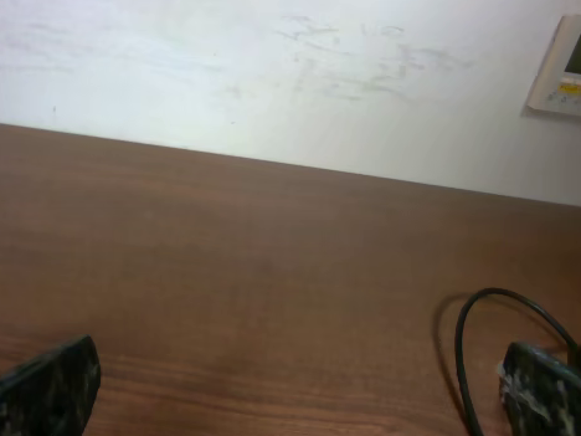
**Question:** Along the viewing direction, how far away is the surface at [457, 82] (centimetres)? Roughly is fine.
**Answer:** 57 cm

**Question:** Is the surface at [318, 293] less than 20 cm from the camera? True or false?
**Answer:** false

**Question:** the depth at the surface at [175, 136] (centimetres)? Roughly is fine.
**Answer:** 62 cm

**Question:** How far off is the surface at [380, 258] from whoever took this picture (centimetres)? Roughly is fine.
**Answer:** 44 cm

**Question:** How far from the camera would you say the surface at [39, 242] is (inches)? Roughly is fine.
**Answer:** 15 in

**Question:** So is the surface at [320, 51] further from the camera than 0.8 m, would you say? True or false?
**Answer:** false

